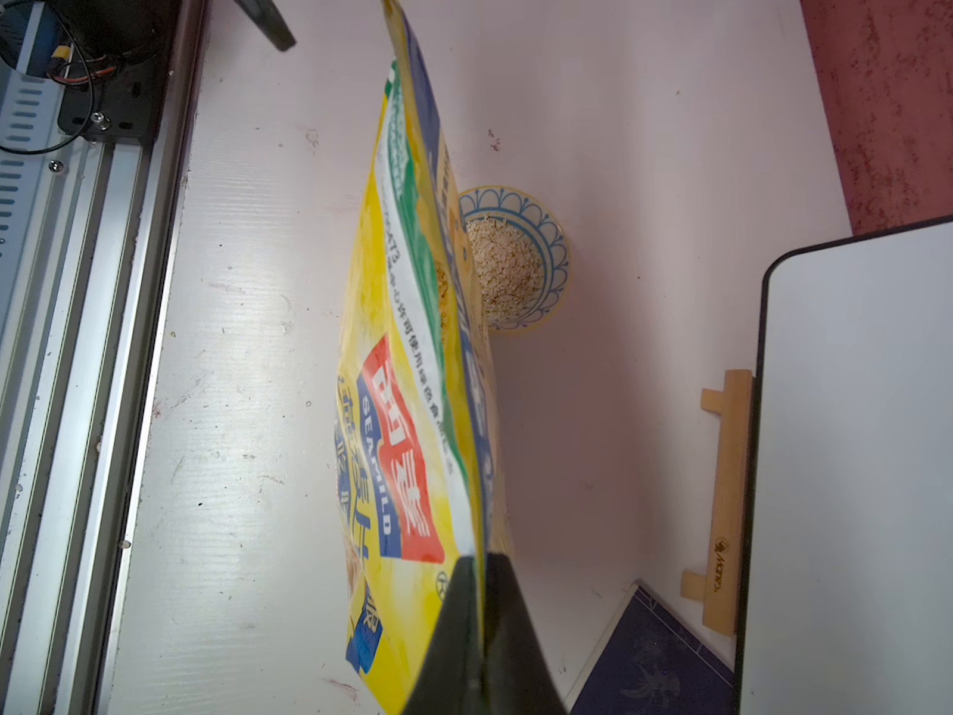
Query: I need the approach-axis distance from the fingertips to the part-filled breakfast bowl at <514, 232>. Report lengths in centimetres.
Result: 29.8 centimetres along the approach axis.
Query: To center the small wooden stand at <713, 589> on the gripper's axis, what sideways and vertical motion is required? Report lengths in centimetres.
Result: You'd move 17.7 centimetres right and 19.9 centimetres down.
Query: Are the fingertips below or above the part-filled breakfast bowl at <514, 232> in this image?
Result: In the image, the fingertips are below the part-filled breakfast bowl at <514, 232>.
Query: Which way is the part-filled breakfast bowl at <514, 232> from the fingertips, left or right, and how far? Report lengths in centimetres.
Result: 2.9 centimetres right, roughly.
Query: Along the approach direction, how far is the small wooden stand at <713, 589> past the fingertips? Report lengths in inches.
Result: Around 5.3 inches to go.
